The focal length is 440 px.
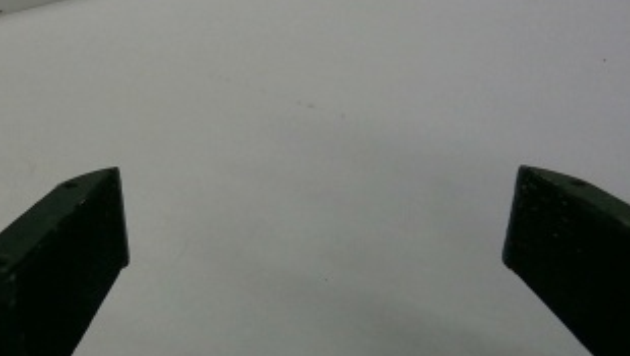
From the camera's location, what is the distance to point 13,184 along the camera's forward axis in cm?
16.4

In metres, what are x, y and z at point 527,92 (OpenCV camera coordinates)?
(0.091, -0.037, 0.196)

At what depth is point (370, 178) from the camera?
16.7 cm

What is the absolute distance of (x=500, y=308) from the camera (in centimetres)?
13.8

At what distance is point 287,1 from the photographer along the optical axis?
0.801 feet

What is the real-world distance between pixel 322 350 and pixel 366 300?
2.1cm

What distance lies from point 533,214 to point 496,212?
7.1 centimetres

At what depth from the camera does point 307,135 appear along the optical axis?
0.181 meters

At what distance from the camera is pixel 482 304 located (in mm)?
139

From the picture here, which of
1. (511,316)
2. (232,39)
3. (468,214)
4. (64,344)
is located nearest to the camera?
(64,344)

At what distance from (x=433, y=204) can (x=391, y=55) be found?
8.5 centimetres

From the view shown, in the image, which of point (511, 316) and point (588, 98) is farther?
point (588, 98)

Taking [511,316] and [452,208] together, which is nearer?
[511,316]

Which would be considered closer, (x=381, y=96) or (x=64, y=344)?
(x=64, y=344)

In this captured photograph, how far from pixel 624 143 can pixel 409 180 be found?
0.086 metres

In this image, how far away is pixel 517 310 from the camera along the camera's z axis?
138mm

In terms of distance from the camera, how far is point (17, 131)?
18.2 centimetres

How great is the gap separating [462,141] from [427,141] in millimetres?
13

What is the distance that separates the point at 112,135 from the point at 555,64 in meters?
0.200

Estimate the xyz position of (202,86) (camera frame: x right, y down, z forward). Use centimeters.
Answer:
(-5.2, -4.2, 19.9)

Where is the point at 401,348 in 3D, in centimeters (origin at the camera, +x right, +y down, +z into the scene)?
(2.4, 4.8, 13.0)

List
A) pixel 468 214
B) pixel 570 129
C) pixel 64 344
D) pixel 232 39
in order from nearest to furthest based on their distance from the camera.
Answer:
pixel 64 344, pixel 468 214, pixel 570 129, pixel 232 39

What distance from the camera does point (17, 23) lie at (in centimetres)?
23.4
